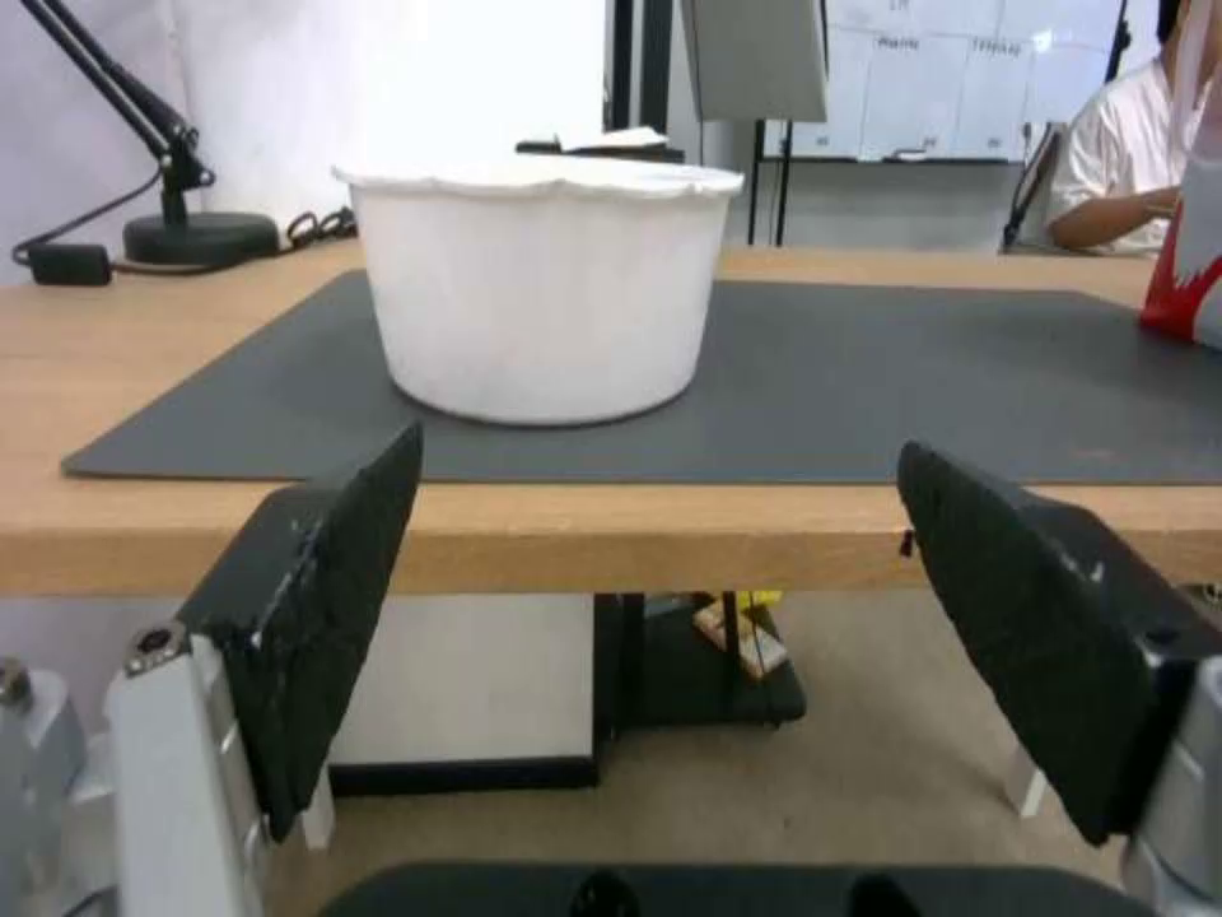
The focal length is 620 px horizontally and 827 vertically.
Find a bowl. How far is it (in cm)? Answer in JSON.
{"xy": [541, 301], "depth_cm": 31.1}
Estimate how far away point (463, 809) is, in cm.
113.3
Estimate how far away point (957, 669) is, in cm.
147.7
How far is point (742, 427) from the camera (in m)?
0.357
